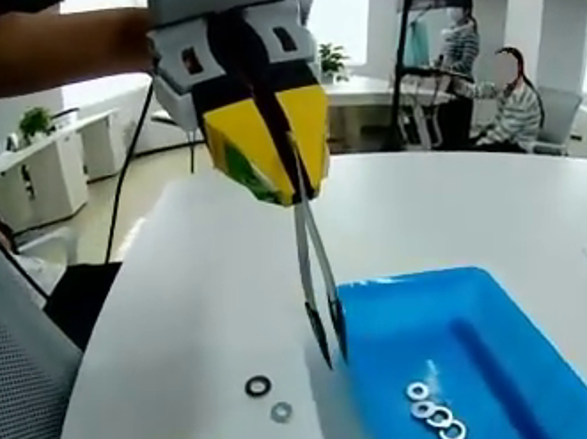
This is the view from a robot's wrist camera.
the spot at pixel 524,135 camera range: 72.4 inches.
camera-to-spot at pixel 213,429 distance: 8.4 inches.
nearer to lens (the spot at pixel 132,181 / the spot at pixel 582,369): The spot at pixel 582,369.
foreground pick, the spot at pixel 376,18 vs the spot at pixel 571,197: The spot at pixel 571,197.
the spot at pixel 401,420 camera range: 7.9 inches.
